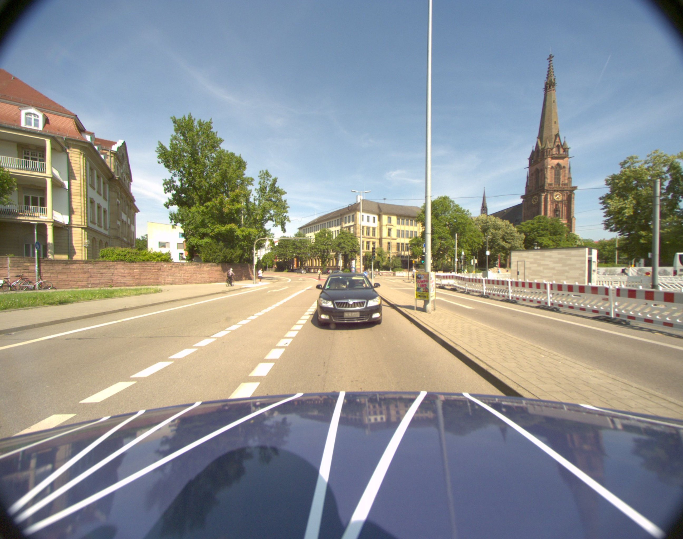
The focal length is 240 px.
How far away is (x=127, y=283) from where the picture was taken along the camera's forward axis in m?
20.3

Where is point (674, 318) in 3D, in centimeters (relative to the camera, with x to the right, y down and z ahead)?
(1105, 154, 800)

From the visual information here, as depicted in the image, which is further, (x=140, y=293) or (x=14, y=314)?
(x=140, y=293)

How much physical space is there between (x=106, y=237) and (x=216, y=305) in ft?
118

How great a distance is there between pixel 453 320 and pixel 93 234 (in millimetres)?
40222

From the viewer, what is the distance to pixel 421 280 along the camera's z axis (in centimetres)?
751

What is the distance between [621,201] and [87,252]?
72989 mm

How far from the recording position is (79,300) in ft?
38.7

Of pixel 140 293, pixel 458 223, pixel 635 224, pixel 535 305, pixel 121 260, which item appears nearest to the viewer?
pixel 535 305

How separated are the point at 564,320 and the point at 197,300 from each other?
1700cm

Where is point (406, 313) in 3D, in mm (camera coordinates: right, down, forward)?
(2116, 1382, 7998)

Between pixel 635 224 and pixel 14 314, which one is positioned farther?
pixel 635 224

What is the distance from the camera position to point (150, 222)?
7024 centimetres

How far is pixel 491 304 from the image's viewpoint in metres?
11.5

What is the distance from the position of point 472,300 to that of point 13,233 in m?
41.5

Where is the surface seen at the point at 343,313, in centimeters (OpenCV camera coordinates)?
(2, 102, 590)

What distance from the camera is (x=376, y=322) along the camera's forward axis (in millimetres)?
6189

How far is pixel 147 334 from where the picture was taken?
670 cm

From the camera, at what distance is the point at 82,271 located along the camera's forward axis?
60.0 ft

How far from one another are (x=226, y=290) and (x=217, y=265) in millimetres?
10501

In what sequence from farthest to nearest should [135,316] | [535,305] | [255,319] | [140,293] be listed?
[140,293], [535,305], [135,316], [255,319]

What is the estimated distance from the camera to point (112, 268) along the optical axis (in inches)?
770

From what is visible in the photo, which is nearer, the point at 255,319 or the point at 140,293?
the point at 255,319
